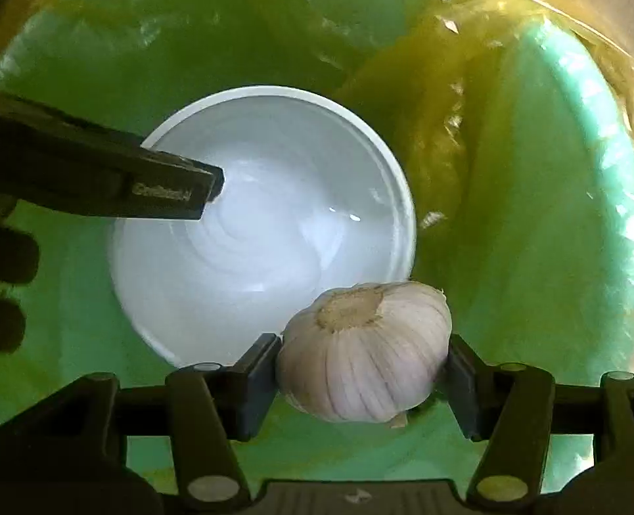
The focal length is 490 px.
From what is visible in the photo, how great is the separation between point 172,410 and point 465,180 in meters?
0.193

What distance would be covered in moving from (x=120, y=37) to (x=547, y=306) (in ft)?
0.879

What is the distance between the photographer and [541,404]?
76 mm

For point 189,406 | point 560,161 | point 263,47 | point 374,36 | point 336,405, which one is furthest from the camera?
point 263,47

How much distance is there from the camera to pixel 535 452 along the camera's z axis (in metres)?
0.062

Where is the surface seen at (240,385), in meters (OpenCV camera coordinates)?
(-0.016, 0.027, 0.099)

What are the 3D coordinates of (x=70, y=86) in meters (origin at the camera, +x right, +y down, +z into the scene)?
(-0.154, -0.102, 0.260)

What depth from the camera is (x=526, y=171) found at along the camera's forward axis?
18.6cm

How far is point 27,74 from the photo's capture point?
24.1 cm

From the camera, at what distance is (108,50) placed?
0.256 metres

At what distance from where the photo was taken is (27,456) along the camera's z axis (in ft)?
0.190

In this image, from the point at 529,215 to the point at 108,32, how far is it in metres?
0.249

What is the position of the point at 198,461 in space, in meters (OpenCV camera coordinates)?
(-0.017, 0.029, 0.064)

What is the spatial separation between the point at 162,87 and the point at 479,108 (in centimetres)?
19.2

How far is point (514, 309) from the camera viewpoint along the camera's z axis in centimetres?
20.0

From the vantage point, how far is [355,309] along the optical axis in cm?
11.7

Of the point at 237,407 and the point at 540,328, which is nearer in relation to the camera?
the point at 237,407

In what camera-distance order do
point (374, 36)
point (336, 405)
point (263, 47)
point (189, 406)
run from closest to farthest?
point (189, 406) < point (336, 405) < point (374, 36) < point (263, 47)

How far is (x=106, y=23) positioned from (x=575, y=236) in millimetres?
267

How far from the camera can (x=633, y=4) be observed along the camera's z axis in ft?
0.442

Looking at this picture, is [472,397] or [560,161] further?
[560,161]

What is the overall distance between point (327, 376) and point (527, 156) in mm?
132

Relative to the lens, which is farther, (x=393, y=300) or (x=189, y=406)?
(x=393, y=300)
